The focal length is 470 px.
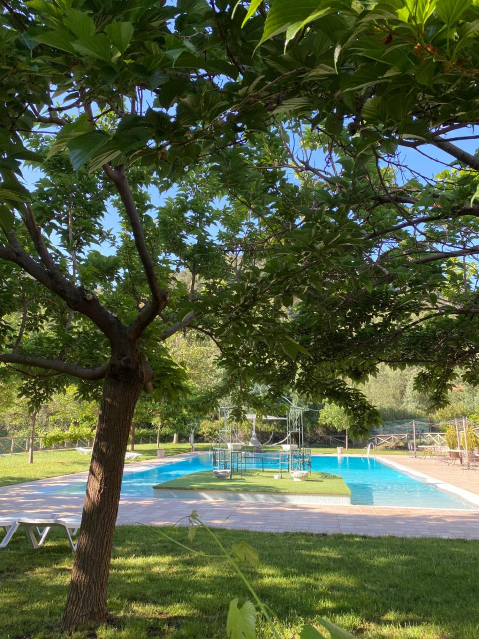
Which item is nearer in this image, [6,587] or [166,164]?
[166,164]

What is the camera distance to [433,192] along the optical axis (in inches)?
121

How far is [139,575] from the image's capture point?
5.07m

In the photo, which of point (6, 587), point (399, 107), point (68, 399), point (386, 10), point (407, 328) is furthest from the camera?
point (68, 399)

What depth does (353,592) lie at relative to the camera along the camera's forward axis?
4496 millimetres

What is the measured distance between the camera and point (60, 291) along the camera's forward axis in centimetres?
357

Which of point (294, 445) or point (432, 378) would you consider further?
point (294, 445)

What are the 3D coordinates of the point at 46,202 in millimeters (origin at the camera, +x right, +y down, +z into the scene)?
(-1849, -1118, 4473)

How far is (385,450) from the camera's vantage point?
29609 mm

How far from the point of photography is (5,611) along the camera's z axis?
13.1 ft

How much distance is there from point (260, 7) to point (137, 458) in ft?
68.8

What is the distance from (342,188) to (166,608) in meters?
3.77

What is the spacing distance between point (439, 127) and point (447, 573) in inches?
202

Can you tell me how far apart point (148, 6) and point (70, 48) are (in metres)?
0.37

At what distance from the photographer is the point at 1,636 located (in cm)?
349

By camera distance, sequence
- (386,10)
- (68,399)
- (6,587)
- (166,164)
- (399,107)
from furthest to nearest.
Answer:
1. (68,399)
2. (6,587)
3. (166,164)
4. (399,107)
5. (386,10)

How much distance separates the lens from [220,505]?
1022cm

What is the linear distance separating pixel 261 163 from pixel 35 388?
317 centimetres

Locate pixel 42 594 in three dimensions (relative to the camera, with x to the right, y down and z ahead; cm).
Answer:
(-188, 264, 447)

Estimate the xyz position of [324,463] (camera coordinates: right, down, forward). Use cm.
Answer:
(441, 745, 2412)

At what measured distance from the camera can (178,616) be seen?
3.91m

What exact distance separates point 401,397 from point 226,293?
35191mm
